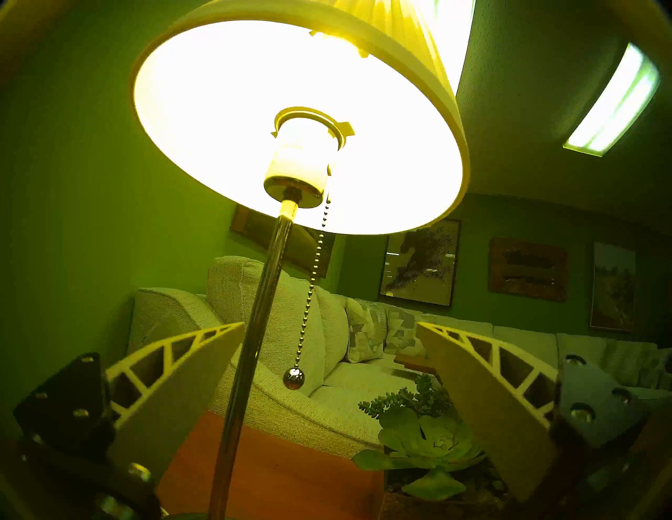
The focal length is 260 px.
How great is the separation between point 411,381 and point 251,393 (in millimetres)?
1147

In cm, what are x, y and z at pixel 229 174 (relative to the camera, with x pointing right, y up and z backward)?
(-9.3, 7.6, -22.6)

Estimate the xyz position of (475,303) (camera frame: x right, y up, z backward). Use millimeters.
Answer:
(1484, -473, -2518)

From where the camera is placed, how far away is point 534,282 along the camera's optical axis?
7.901 ft

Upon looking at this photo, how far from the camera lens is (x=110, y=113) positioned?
47.3 cm

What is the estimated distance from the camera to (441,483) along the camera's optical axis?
206mm

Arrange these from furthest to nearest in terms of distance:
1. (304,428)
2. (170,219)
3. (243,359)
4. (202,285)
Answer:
1. (202,285)
2. (170,219)
3. (304,428)
4. (243,359)

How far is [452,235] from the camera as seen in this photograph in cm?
272.7

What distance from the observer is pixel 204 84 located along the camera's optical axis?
0.447 feet

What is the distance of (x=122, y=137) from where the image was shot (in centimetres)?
52.0

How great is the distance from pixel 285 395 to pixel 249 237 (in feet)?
2.352

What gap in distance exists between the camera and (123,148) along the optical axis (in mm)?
529

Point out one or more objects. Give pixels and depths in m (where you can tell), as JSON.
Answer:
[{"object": "beaded chain", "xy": [307, 305]}, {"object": "ball", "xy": [294, 379], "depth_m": 0.155}]

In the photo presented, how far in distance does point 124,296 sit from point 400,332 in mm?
1989

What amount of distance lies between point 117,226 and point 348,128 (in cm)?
64.9

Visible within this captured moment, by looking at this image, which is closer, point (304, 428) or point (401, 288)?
point (304, 428)

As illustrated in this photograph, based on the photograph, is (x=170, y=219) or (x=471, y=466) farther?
(x=170, y=219)

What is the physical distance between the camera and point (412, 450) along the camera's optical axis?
0.263m
